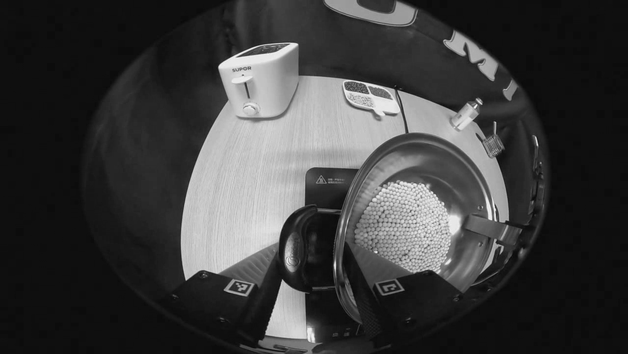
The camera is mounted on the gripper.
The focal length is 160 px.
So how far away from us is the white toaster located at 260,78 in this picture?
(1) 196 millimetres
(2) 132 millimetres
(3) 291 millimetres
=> 1
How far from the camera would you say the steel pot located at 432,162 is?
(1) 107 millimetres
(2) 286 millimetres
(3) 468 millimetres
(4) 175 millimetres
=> 4
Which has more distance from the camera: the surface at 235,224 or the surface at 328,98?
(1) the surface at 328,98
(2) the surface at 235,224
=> 1
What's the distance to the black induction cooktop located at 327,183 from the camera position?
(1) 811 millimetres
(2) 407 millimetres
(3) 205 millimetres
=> 3
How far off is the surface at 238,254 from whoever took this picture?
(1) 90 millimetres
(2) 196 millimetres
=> 2
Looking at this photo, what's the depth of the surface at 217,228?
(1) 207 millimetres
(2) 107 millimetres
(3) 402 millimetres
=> 1
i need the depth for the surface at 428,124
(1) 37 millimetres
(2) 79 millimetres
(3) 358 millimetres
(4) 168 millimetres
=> 3
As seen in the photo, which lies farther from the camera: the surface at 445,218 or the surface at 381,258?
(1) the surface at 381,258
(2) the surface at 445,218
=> 2
